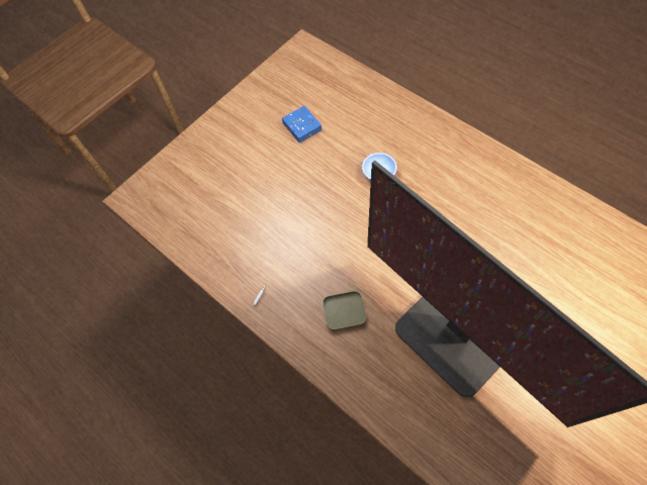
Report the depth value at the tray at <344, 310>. Approx. 1.16 meters
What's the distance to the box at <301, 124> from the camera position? Approx. 1.37 meters
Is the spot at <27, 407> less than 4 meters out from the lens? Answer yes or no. Yes
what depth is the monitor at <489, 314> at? Approx. 0.89 meters
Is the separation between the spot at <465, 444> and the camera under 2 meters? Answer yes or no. Yes
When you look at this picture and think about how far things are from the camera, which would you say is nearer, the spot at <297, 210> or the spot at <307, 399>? The spot at <297, 210>
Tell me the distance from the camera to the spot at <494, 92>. Approx. 2.31 meters
